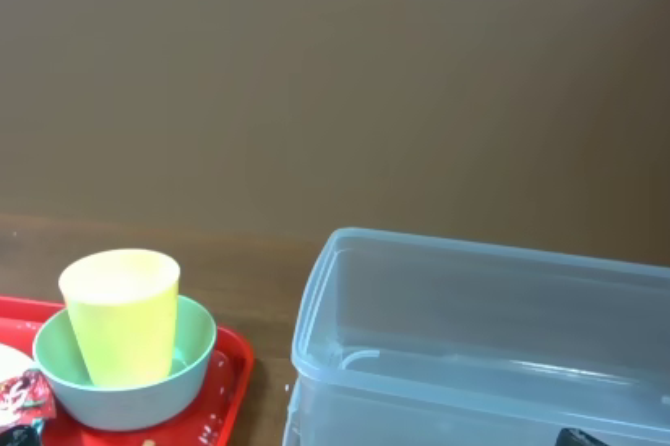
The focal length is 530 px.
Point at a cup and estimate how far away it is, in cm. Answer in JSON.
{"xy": [119, 284], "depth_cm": 33.9}
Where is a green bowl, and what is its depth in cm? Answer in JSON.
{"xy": [109, 407], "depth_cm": 31.8}
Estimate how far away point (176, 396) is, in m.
0.33
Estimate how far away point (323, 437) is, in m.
0.28
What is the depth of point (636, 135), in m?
0.54
